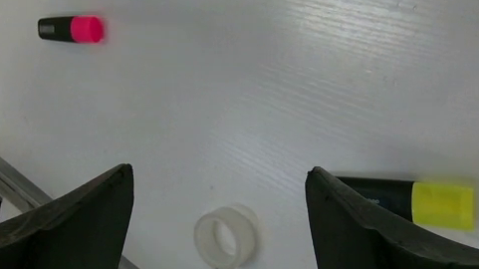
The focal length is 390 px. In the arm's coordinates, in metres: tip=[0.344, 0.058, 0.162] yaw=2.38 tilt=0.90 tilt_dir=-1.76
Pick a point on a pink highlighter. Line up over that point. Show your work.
Pink highlighter: at (80, 29)
Where the gripper would land: (347, 126)
Offset right in the image ≈ -0.267 m
Offset up in the image ≈ 0.077 m
Image right, in the arm's axes = (cos(yaw), sin(yaw)) = (cos(2.38), sin(2.38)) = (-0.724, 0.690)
Image up, in the arm's axes = (-sin(yaw), cos(yaw)) = (-0.690, -0.724)
Move = offset right × image right + offset up × image up = -0.267 × (-0.724, 0.690) + 0.077 × (-0.690, -0.724) = (0.140, -0.240) m
New position = tip + move = (0.344, 0.058) + (0.140, -0.240) = (0.484, -0.182) m
Distance to move = √(0.140² + (-0.240)²) = 0.278 m
Lined up before moving (within 0.02 m)? 0.278 ≥ 0.02, so no
